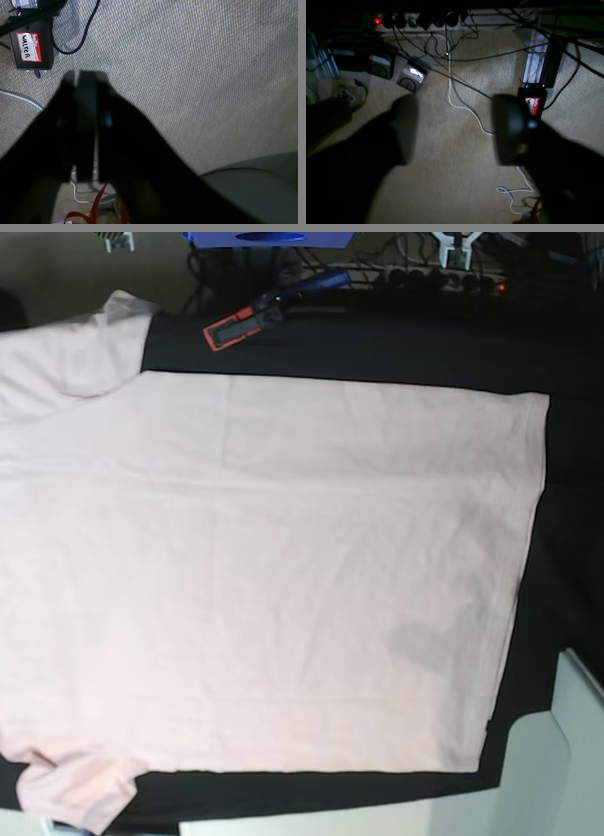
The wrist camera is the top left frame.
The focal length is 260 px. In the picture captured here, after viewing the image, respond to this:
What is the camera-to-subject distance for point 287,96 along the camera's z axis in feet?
2.899

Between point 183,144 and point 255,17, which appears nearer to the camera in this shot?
point 255,17

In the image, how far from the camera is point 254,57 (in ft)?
2.492

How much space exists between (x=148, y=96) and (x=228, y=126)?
31.3 centimetres

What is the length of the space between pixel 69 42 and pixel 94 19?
83 millimetres

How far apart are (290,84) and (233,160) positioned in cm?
34.6

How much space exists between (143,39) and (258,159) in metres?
0.692

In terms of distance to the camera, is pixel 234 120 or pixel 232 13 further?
pixel 234 120

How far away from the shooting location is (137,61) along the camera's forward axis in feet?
2.259

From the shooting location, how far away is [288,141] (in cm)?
103.4

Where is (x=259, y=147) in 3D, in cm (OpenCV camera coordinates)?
(38.3, 12.7, 103.1)

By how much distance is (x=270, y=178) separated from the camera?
3.450ft

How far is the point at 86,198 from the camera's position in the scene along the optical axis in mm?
1053

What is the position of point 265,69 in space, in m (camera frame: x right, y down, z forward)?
(0.312, -0.117, 0.798)

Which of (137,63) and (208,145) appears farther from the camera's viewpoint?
(208,145)

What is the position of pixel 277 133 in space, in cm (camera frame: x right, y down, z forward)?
(42.3, 7.2, 99.4)

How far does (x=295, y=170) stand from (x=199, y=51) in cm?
75.4

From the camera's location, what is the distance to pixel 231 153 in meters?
1.024

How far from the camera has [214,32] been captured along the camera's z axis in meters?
0.682

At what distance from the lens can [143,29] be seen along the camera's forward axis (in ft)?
2.078

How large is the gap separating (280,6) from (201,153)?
1.704 ft
